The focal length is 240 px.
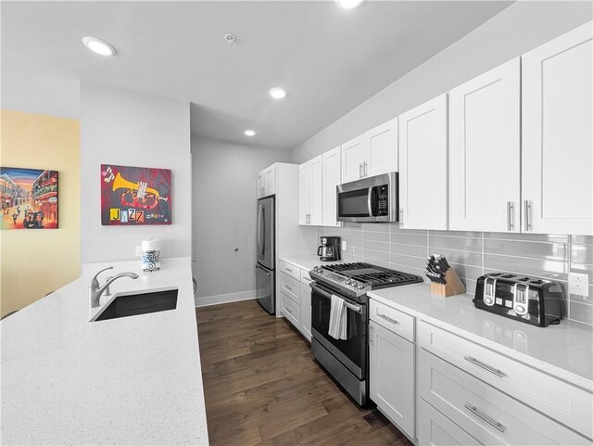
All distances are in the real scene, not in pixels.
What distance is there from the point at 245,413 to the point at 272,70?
111 inches

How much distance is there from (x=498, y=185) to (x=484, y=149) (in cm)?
22

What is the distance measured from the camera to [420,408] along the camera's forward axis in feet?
4.70

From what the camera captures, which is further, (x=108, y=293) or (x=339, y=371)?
(x=339, y=371)

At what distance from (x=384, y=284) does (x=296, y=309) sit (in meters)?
1.42

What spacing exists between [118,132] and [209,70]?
1170 mm

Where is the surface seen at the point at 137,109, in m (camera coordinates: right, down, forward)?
(-1.66, -1.18, 2.53)

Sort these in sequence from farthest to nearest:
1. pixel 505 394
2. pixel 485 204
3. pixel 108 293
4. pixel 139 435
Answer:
1. pixel 108 293
2. pixel 485 204
3. pixel 505 394
4. pixel 139 435

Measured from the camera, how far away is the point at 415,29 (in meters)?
1.71

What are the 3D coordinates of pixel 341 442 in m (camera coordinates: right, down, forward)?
(0.29, 1.42, 1.57)

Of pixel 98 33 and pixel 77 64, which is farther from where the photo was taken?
pixel 77 64

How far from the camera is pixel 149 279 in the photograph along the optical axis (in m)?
1.92

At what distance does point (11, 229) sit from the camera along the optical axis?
2846 millimetres

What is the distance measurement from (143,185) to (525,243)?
321 centimetres

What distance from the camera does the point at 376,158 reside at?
214 cm

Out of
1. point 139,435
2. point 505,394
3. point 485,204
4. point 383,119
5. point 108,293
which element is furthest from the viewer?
point 383,119

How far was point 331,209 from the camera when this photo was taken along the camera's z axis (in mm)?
2846

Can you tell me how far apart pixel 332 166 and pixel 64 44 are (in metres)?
2.48

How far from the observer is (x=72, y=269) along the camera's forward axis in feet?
10.1

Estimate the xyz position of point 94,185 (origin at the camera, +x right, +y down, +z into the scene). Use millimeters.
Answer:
(-1992, -365, 2389)

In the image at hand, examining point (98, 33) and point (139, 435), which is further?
point (98, 33)

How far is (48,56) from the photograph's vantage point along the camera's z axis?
1975mm

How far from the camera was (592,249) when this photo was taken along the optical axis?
3.96 ft
